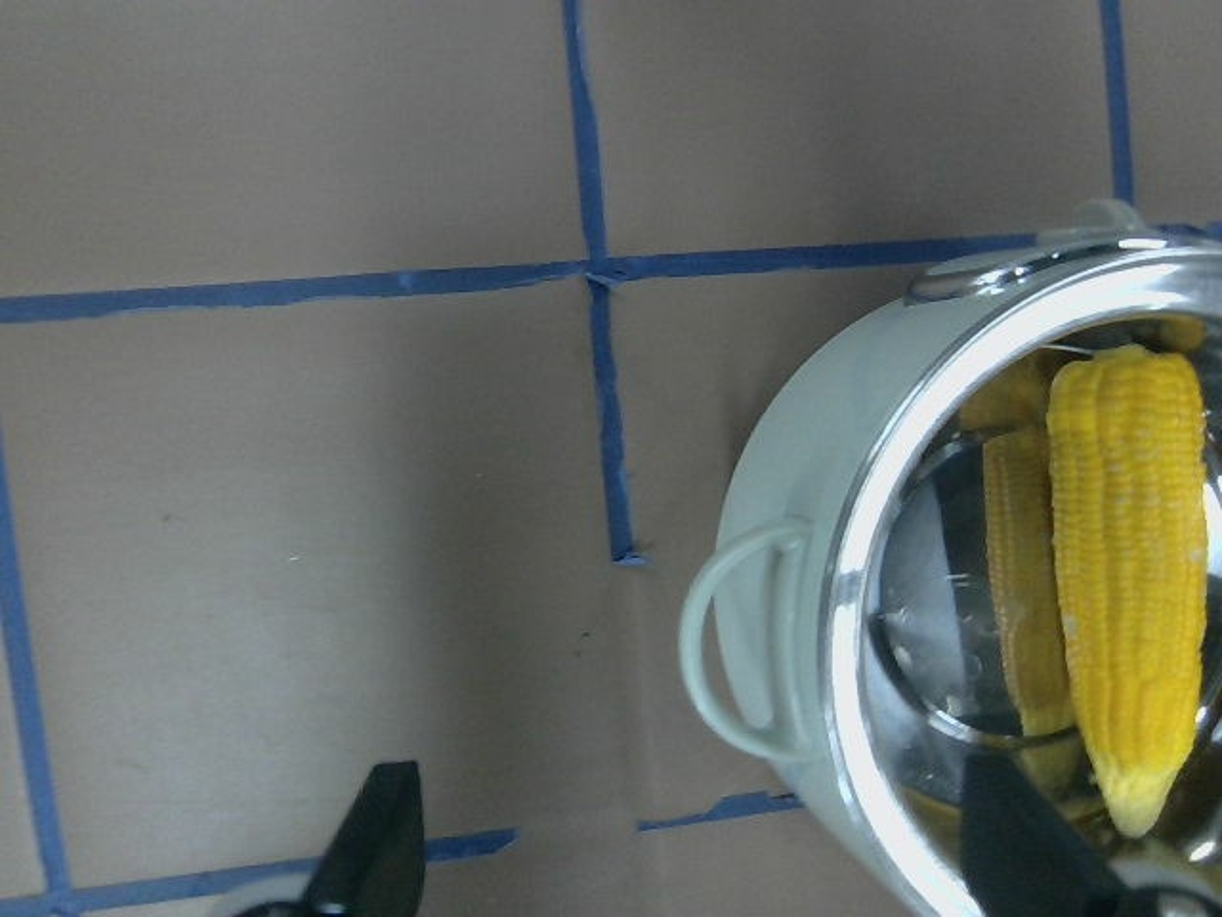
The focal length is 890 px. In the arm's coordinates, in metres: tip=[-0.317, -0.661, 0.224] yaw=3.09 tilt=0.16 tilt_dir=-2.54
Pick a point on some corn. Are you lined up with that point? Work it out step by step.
Corn: at (1127, 421)
Going straight down, the gripper lands at: (581, 585)
Gap right in the picture ≈ 0.188 m
Gap up in the picture ≈ 0.066 m
Picture right, in the arm's axes = (cos(yaw), sin(yaw)) = (cos(3.09), sin(3.09)) = (-0.999, 0.052)
Picture up, in the arm's axes = (-sin(yaw), cos(yaw)) = (-0.052, -0.999)
Move = gap right × picture right + gap up × picture up = 0.188 × (-0.999, 0.052) + 0.066 × (-0.052, -0.999) = (-0.191, -0.056) m
New position = tip + move = (-0.317, -0.661) + (-0.191, -0.056) = (-0.508, -0.717) m
Length of the move = √((-0.191)² + (-0.056)²) = 0.199 m
Lined up (within 0.02 m)? 0.199 ≥ 0.02, so no
